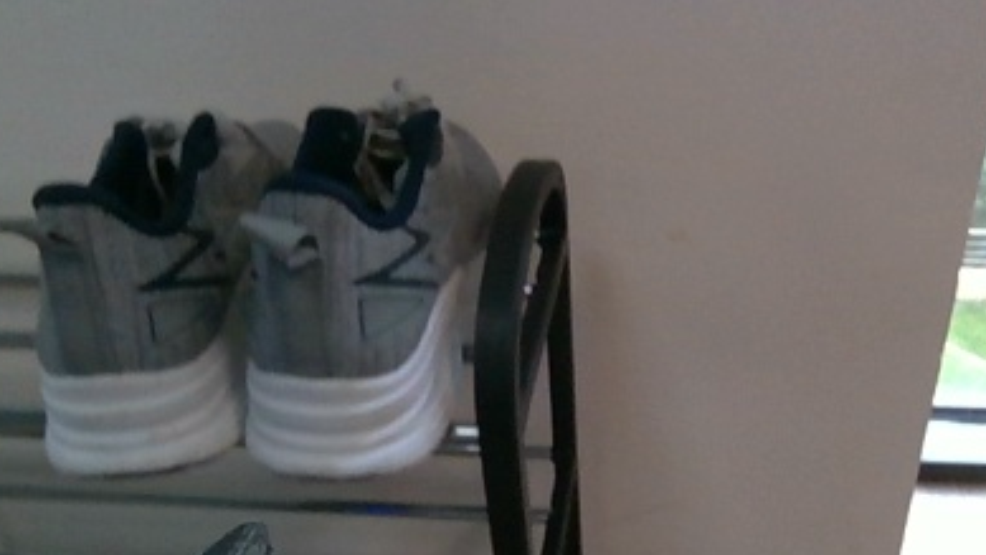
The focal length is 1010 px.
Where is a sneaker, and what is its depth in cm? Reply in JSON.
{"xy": [145, 252], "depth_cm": 36.7}
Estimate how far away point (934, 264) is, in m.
0.548
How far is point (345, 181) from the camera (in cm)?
36.8
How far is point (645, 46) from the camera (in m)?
0.491
